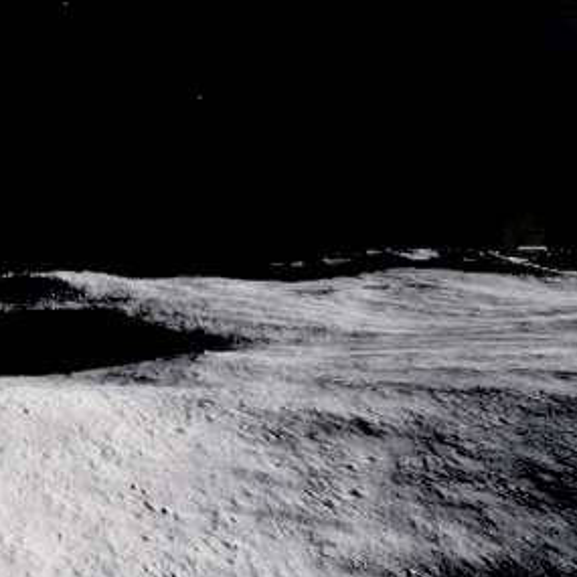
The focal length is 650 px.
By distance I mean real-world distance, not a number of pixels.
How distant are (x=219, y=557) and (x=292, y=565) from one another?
14.9 feet

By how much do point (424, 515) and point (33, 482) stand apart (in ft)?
89.8

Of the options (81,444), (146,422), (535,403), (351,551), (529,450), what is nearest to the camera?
(351,551)

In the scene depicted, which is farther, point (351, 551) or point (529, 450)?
point (529, 450)

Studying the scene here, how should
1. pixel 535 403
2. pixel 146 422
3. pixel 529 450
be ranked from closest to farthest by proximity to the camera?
1. pixel 529 450
2. pixel 146 422
3. pixel 535 403

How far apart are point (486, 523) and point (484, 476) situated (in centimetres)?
834

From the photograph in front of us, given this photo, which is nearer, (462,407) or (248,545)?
(248,545)

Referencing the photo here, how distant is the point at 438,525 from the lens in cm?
4613

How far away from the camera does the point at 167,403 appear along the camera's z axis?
74.4 metres

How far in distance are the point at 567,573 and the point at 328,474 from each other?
73.9 ft

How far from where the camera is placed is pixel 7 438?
2061 inches

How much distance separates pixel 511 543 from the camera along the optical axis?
4289 centimetres

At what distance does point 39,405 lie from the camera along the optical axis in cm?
6192

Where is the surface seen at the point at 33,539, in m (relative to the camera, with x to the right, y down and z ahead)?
(-14.01, 14.70, 39.31)

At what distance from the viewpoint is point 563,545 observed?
41.8 m

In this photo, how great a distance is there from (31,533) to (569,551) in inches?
1349

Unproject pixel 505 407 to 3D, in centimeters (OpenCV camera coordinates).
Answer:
(2592, 1466, 7258)

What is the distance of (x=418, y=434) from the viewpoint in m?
65.8

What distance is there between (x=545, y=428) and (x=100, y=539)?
45.2 meters

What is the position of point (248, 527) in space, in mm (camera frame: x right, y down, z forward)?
(-2492, 16981, 45134)

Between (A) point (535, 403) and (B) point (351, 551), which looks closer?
(B) point (351, 551)

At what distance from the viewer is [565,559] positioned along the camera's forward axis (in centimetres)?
4015

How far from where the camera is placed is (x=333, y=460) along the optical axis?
5892 cm
